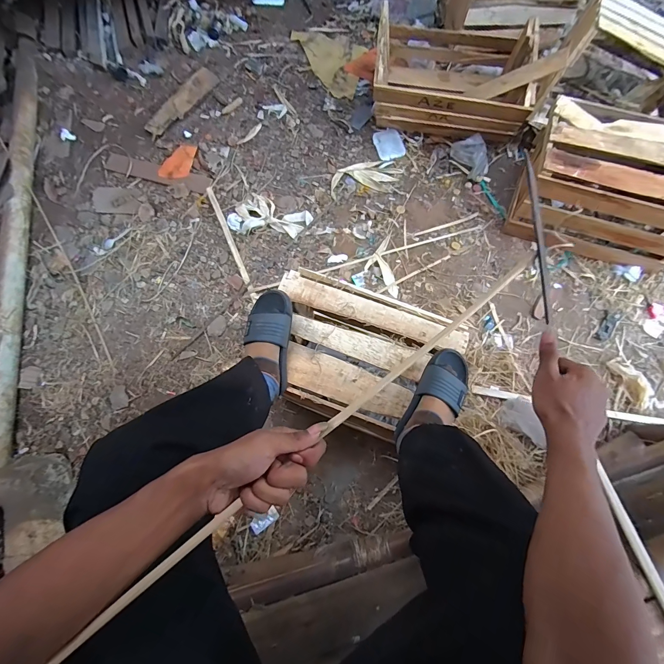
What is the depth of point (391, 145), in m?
1.562
